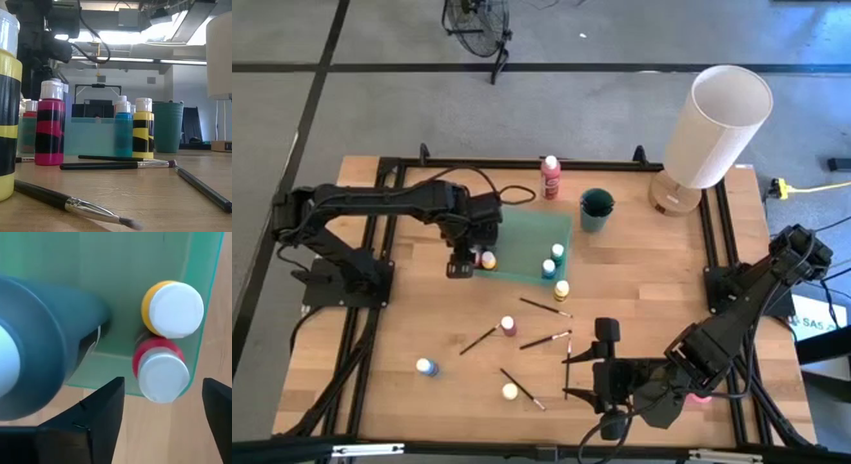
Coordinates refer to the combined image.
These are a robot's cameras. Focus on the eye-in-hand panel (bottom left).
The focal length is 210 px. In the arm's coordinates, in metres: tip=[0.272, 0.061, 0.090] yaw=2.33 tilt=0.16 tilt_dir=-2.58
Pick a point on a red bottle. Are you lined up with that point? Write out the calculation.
Red bottle: pixel (158, 366)
Spot straight below the gripper: (162, 386)
Offset right in the picture: about -0.002 m
Offset up in the picture: about 0.012 m
Picture right, in the arm's axes = (cos(yaw), sin(yaw)) = (cos(2.33), sin(2.33)) = (-0.688, 0.725)
Picture up, in the arm's axes = (-sin(yaw), cos(yaw)) = (-0.725, -0.688)
Move = offset right * picture right + offset up * picture up = -0.002 * (-0.688, 0.725) + 0.012 * (-0.725, -0.688) = (-0.007, -0.010) m
Target = tip + move = (0.272, 0.061) + (-0.007, -0.010) = (0.265, 0.051) m
Length of the move = sqrt((-0.007)^2 + (-0.010)^2) = 0.012 m
Lined up (within 0.02 m)? 0.012 < 0.02, so yes
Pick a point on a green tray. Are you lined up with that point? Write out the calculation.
Green tray: pixel (206, 271)
Spot straight below the gripper: (162, 386)
Offset right in the picture: about 0.051 m
Offset up in the picture: about 0.076 m
Picture right, in the arm's axes = (cos(yaw), sin(yaw)) = (cos(2.33), sin(2.33)) = (-0.688, 0.725)
Picture up, in the arm's axes = (-sin(yaw), cos(yaw)) = (-0.725, -0.688)
Move = offset right * picture right + offset up * picture up = 0.051 * (-0.688, 0.725) + 0.076 * (-0.725, -0.688) = (-0.090, -0.015) m
Target = tip + move = (0.272, 0.061) + (-0.090, -0.015) = (0.182, 0.046) m
Length of the move = sqrt((-0.090)^2 + (-0.015)^2) = 0.091 m
Lined up (within 0.02 m)? 0.091 >= 0.02, so no
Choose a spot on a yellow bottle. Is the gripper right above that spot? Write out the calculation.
Yellow bottle: pixel (173, 308)
Spot straight below the gripper: (162, 386)
Offset right in the picture: about 0.004 m
Offset up in the picture: about 0.040 m
Picture right, in the arm's axes = (cos(yaw), sin(yaw)) = (cos(2.33), sin(2.33)) = (-0.688, 0.725)
Picture up, in the arm's axes = (-sin(yaw), cos(yaw)) = (-0.725, -0.688)
Move = offset right * picture right + offset up * picture up = 0.004 * (-0.688, 0.725) + 0.040 * (-0.725, -0.688) = (-0.032, -0.025) m
Target = tip + move = (0.272, 0.061) + (-0.032, -0.025) = (0.240, 0.036) m
Length of the move = sqrt((-0.032)^2 + (-0.025)^2) = 0.041 m
Lined up (within 0.02 m)? 0.041 >= 0.02, so no
